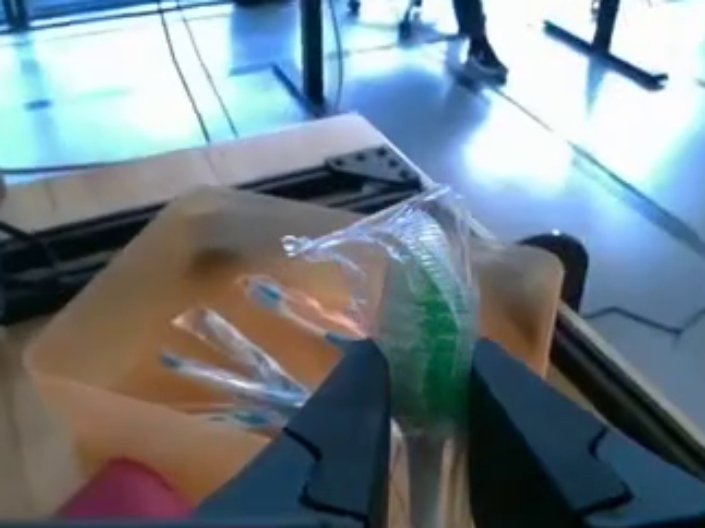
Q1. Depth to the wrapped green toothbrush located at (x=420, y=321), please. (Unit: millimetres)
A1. 103 mm

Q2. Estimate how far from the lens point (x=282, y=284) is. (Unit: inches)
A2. 18.8 in

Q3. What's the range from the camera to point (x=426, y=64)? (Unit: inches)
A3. 120.9 in

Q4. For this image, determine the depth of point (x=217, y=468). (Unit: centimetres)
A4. 35.2 cm

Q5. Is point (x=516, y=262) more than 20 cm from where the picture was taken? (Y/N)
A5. Y

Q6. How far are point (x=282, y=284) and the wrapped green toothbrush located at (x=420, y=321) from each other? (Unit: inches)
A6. 14.9 in

